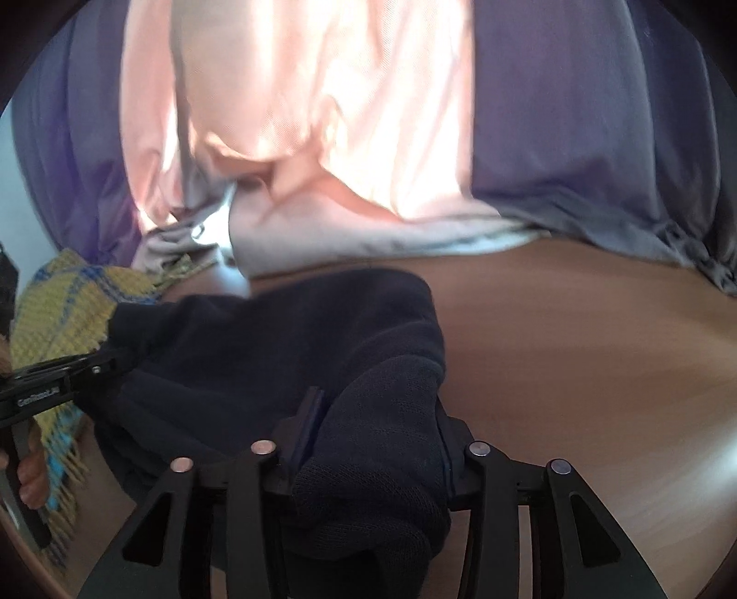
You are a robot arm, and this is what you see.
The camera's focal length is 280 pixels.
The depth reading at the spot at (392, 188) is twelve inches.
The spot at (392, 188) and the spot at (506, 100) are seven inches apart.
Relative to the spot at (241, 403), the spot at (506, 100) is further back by four inches.
